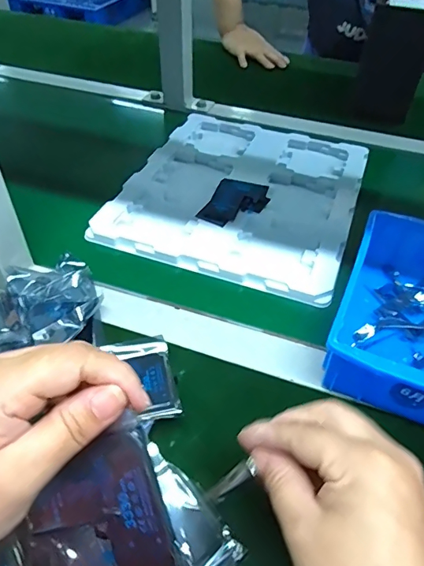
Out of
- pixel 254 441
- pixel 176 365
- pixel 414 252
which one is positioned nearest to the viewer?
pixel 254 441

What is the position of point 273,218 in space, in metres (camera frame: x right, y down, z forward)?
(0.073, -0.077, 0.531)

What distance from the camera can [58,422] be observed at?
18.2 centimetres

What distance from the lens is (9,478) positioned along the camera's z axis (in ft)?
0.543

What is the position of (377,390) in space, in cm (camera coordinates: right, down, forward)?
(13.0, 8.5, 34.8)

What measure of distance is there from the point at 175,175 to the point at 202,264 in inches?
7.22

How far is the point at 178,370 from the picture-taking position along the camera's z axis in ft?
1.250

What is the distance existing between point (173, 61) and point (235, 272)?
43.9 cm

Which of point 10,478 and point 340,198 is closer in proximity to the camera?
point 10,478

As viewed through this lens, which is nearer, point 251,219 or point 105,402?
point 105,402

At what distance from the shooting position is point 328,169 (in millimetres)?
627

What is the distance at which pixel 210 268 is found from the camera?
18.44 inches

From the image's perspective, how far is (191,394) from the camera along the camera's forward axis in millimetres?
364

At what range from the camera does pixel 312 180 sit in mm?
595

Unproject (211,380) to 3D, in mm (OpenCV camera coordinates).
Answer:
(0, 84, 381)

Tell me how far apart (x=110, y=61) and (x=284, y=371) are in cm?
101.6

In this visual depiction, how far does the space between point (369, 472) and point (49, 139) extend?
63.2cm

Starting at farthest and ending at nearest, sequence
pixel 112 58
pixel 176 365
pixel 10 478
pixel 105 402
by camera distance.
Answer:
pixel 112 58 → pixel 176 365 → pixel 105 402 → pixel 10 478

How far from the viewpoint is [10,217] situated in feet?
1.363

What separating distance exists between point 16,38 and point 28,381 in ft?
3.591

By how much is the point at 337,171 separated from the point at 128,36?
77.4 centimetres

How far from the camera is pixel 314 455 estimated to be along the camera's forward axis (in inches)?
7.99

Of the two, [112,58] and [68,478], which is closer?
[68,478]
